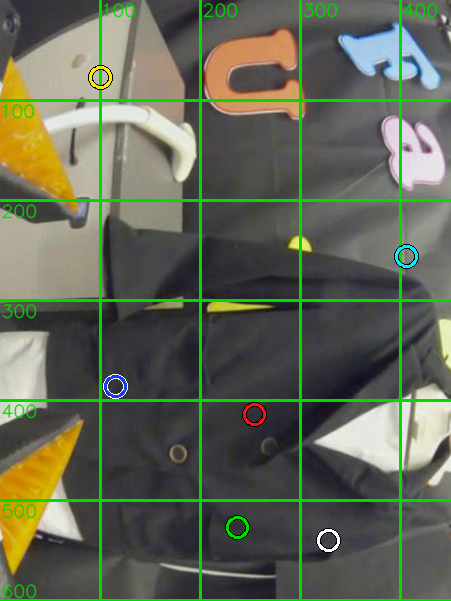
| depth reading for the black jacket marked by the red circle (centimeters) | 41.2 |
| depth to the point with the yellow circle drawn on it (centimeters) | 43.5 |
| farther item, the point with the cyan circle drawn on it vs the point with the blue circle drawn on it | point with the cyan circle drawn on it |
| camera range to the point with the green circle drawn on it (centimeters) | 42.0 |
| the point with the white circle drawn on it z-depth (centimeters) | 42.3 |
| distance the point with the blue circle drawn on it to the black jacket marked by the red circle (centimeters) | 19.4 |
